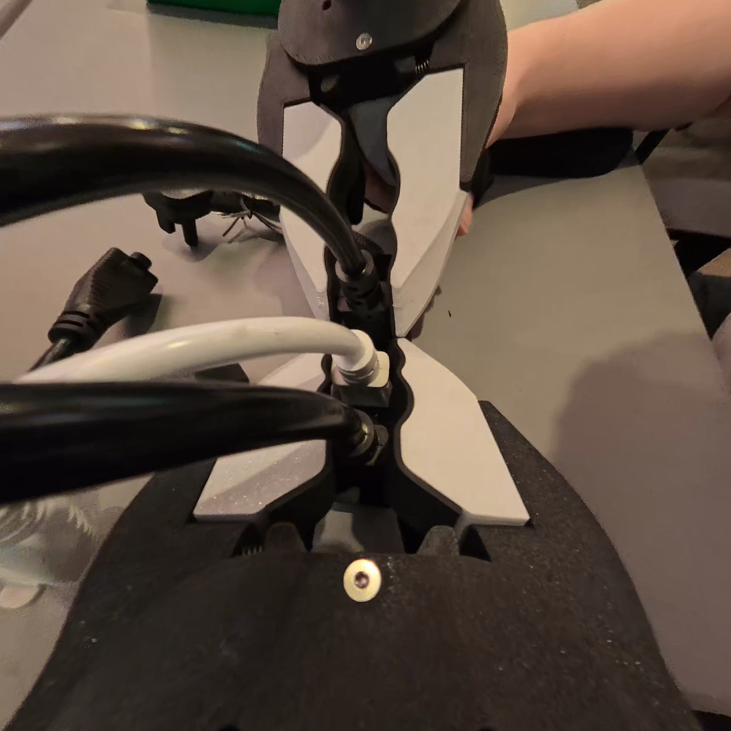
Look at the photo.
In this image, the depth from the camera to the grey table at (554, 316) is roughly 198 millimetres.
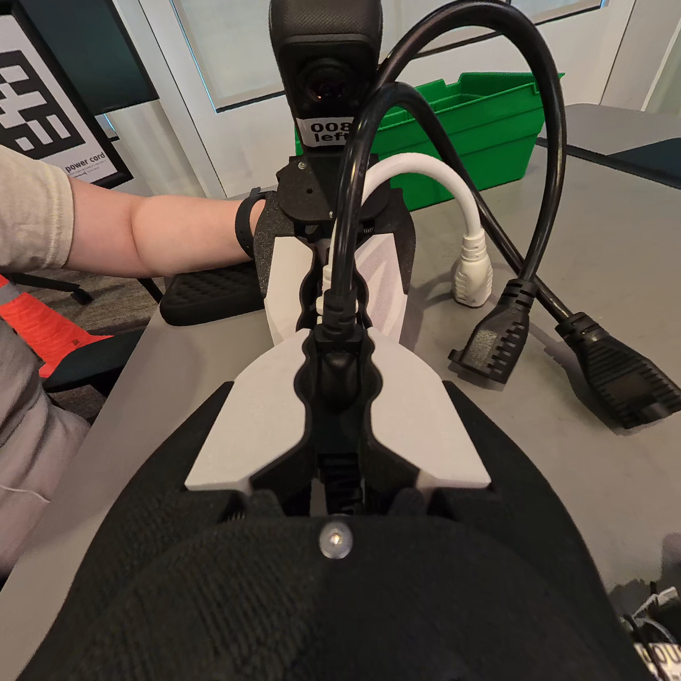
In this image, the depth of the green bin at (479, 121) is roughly 315 millimetres.
